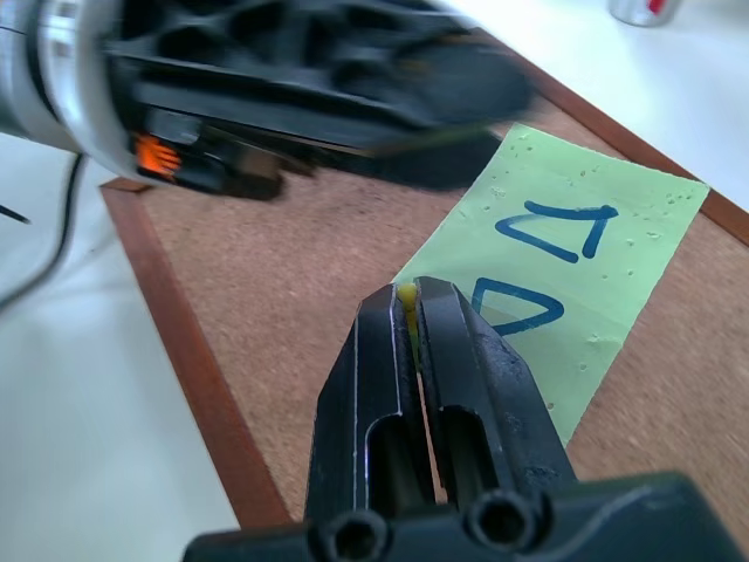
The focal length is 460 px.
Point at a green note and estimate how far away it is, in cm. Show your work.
Pixel: (574, 246)
Endpoints: (450, 211), (637, 316)
Span in pixels = sqrt((637 - 450)**2 + (316 - 211)**2) = 214 px
Real span ~ 5.2 cm
Distance = focal length * real span / span in pixels = 460 * 5.2 / 214 = 11.2 cm
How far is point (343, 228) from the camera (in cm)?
25.3
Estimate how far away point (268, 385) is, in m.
0.205
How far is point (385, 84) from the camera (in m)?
0.091
